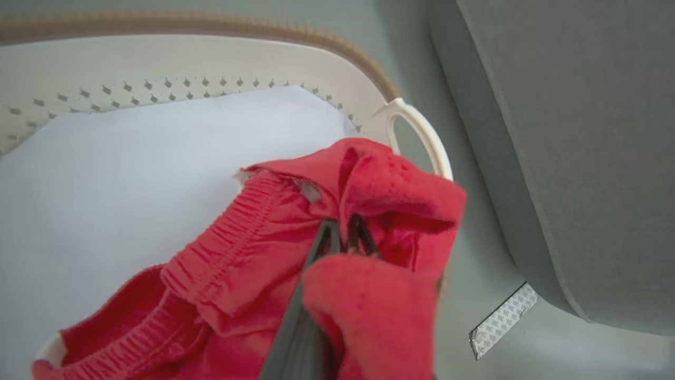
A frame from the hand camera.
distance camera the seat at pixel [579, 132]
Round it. 10 inches
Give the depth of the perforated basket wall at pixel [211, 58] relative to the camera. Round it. 7 inches
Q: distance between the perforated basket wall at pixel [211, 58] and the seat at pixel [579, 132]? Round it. 14 inches
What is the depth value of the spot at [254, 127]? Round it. 9 inches
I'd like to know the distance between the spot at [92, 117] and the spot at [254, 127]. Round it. 5 inches
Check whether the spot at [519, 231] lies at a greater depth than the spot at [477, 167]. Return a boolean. false
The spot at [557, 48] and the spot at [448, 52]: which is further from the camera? the spot at [448, 52]
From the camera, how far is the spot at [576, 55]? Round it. 9 inches
